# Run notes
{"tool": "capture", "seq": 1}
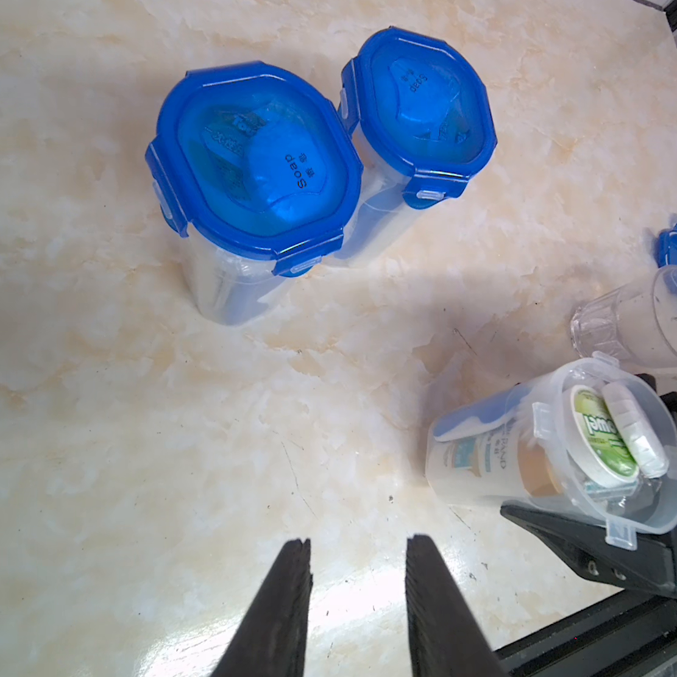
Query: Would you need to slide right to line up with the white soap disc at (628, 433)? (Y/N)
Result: Y
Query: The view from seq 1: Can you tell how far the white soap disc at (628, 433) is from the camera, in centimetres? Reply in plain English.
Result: Close to 20 centimetres.
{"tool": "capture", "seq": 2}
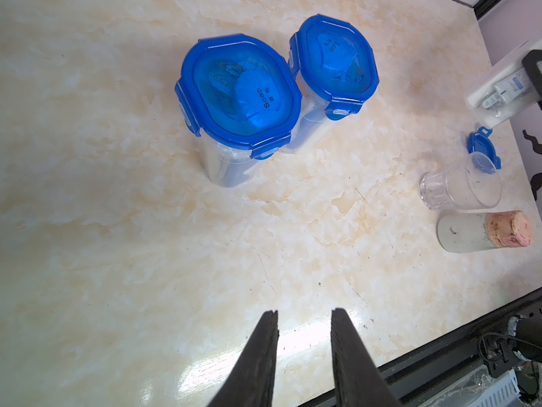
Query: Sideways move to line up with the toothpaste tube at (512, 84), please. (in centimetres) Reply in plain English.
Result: 28 centimetres to the right, approximately.
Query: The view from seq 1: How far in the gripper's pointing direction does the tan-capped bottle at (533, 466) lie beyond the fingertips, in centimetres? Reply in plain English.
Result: Around 10 centimetres to go.
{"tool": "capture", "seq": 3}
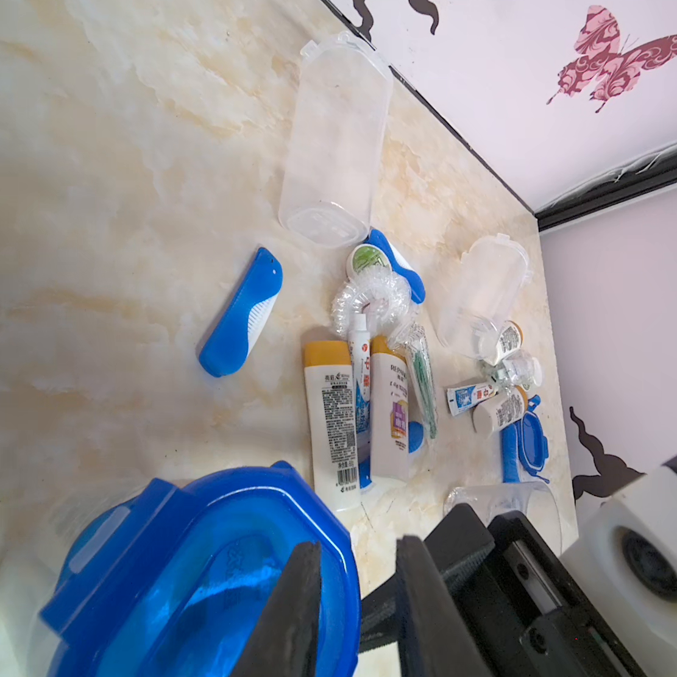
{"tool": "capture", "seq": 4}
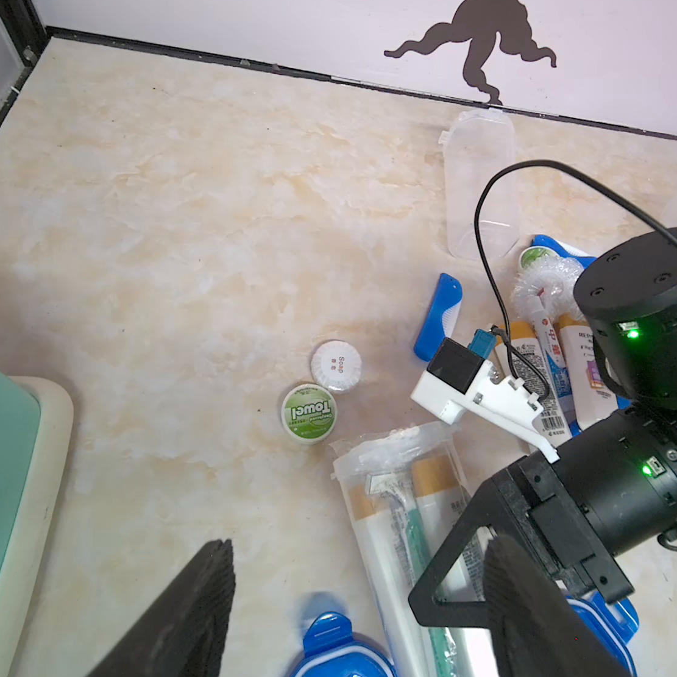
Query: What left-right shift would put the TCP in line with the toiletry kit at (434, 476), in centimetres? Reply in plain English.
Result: It's 5 centimetres to the right.
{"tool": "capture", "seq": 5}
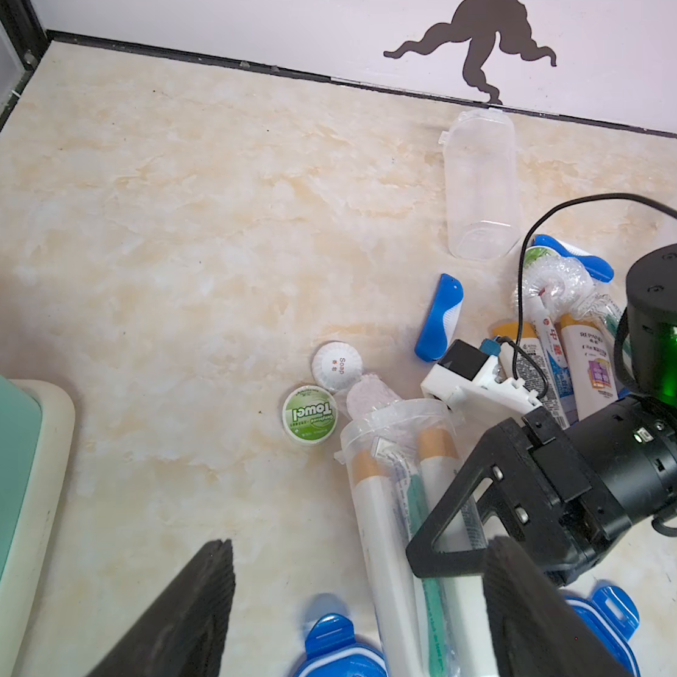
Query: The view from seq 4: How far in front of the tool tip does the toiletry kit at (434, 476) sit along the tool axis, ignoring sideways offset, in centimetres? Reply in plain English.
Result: 12 centimetres in the pointing direction.
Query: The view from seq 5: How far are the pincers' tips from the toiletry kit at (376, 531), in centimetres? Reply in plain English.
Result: approx 15 centimetres
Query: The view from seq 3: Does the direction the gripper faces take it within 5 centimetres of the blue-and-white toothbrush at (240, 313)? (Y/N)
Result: N
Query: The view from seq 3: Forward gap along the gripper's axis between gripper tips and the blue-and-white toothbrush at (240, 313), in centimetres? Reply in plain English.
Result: 19 centimetres from the fingertips.
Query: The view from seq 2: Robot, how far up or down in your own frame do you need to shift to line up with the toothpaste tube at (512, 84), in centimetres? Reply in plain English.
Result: 7 centimetres up.
